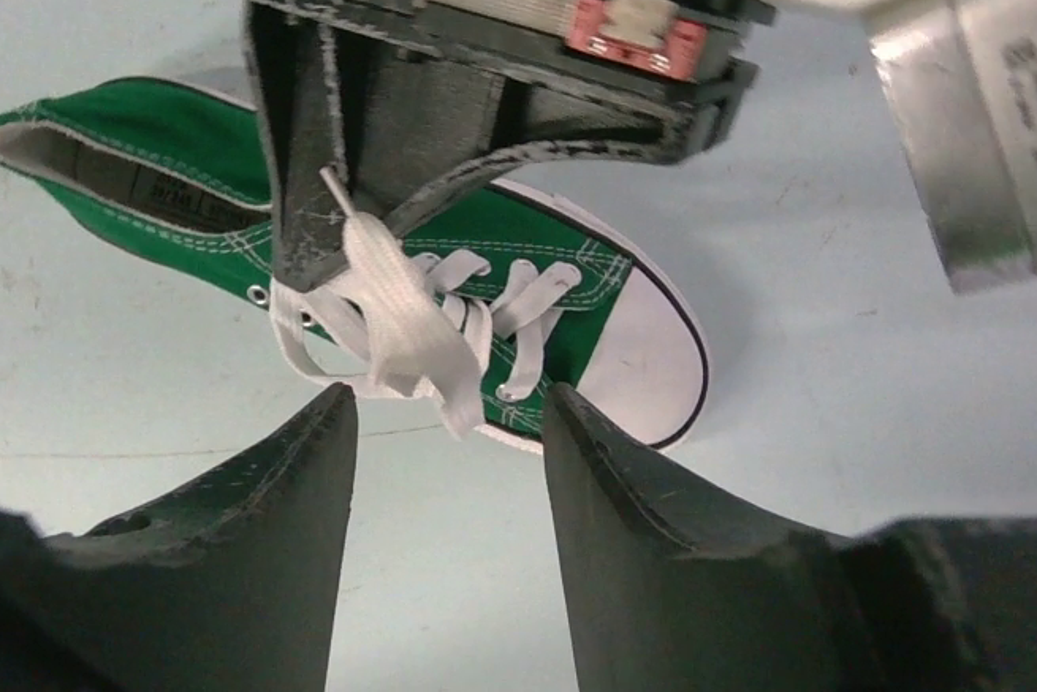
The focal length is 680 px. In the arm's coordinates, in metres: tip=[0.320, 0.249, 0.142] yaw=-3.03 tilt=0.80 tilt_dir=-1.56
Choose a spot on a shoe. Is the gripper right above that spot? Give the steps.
Shoe: at (501, 306)
Where the gripper would land: (444, 394)
Error right in the image ≈ 0.026 m
Error up in the image ≈ 0.014 m
Image right, in the arm's axes = (cos(yaw), sin(yaw)) = (cos(-3.03), sin(-3.03)) = (-0.994, -0.111)
Image up, in the arm's axes = (-sin(yaw), cos(yaw)) = (0.111, -0.994)
Move = error right × image right + error up × image up = 0.026 × (-0.994, -0.111) + 0.014 × (0.111, -0.994) = (-0.024, -0.017) m
Goal = tip + move = (0.320, 0.249) + (-0.024, -0.017) = (0.296, 0.232) m
Distance to move = √((-0.024)² + (-0.017)²) = 0.029 m
Lined up (within 0.02 m)? 0.029 ≥ 0.02, so no
